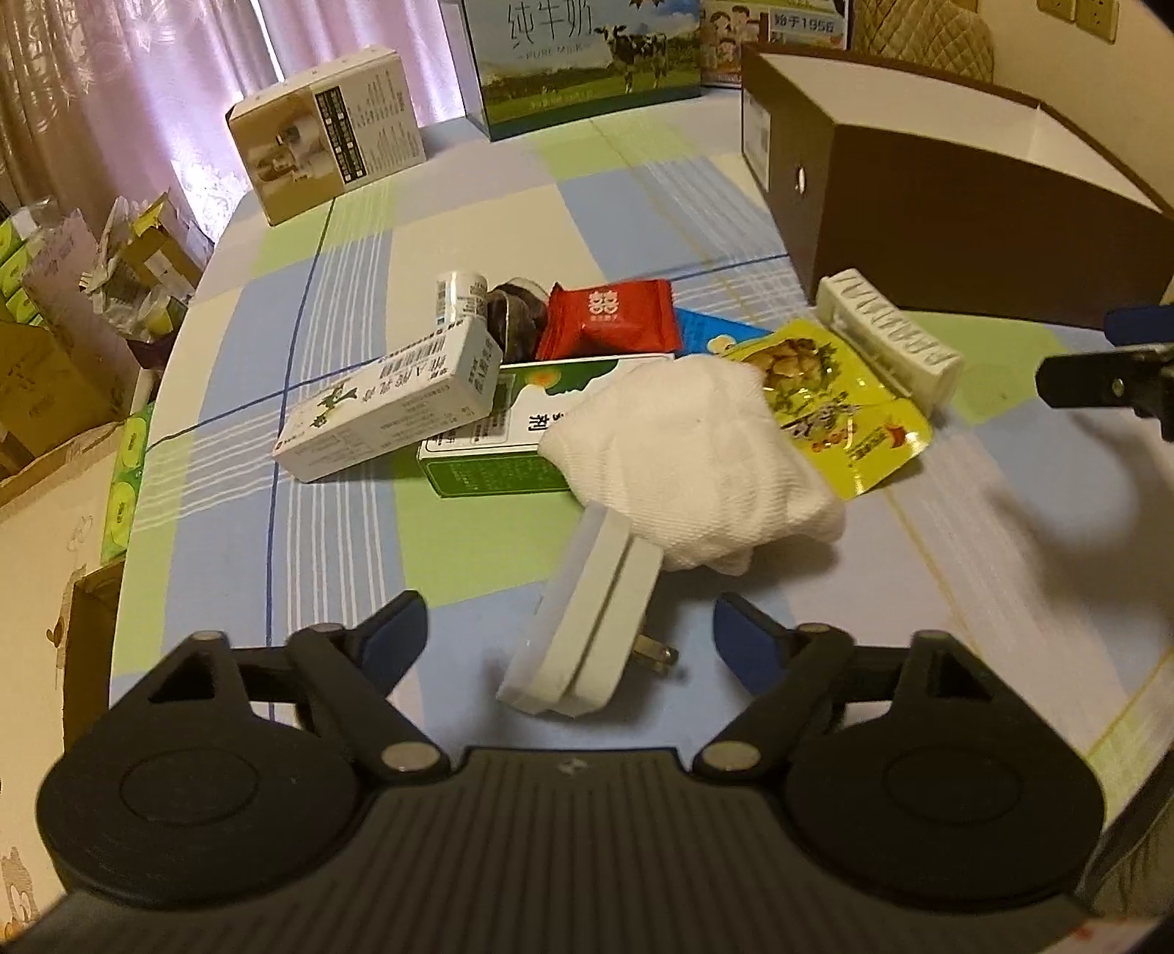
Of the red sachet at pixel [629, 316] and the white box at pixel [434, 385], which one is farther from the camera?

The red sachet.

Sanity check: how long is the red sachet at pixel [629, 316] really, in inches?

Approximately 2.5 in.

